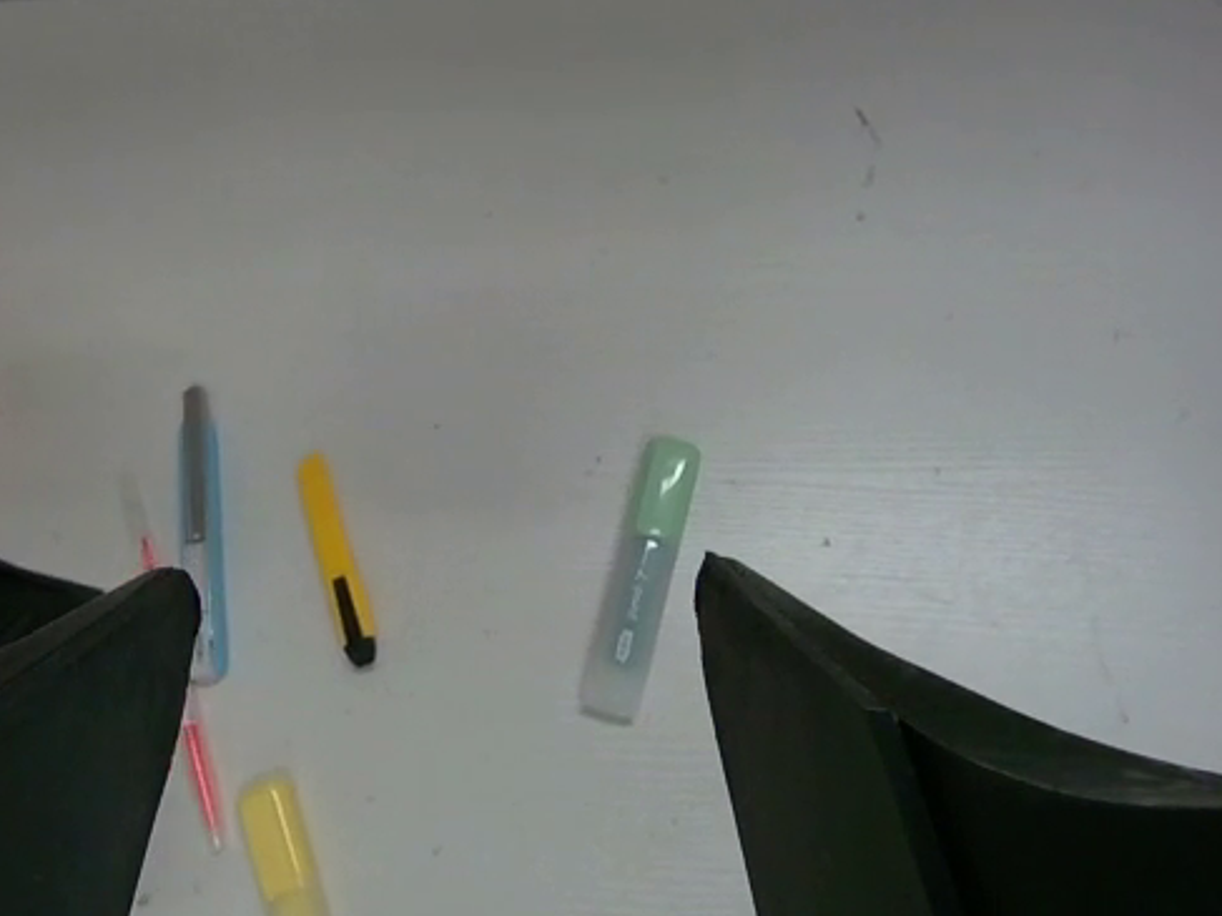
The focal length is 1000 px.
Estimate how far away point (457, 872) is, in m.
0.398
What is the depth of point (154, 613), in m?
0.130
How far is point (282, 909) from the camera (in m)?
0.397
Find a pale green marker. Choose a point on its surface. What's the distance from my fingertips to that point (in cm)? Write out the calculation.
Where the fingertips would meet: pixel (444, 584), depth ≈ 14.9 cm
Pale green marker: pixel (636, 580), depth ≈ 41.7 cm
Ahead = object depth - fingertip depth = 41.7 - 14.9 = 26.8 cm
Right of the fingertips ≈ 7.1 cm
Down from the fingertips ≈ 3.3 cm
Straight-line distance = √(ahead² + right² + down²) = √(26.8² + 7.1² + 3.3²) = 27.9 cm
